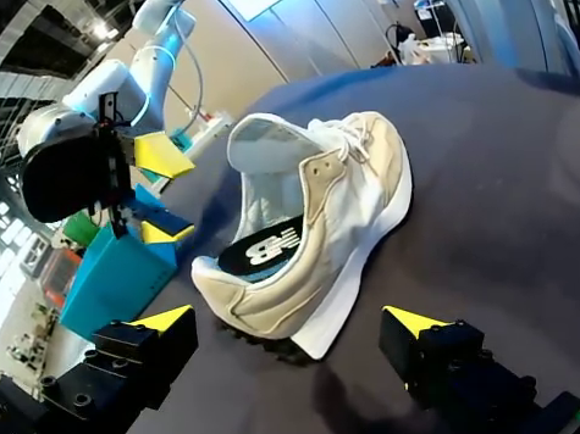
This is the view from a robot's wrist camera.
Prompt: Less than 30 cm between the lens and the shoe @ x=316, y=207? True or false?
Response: true

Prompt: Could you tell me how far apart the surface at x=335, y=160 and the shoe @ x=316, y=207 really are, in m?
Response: 0.038 m

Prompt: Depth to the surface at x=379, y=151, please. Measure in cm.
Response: 21.6 cm

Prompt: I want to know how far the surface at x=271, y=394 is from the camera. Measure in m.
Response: 0.195 m

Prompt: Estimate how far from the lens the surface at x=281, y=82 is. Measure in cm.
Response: 210.3 cm

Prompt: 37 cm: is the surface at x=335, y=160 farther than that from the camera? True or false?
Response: false

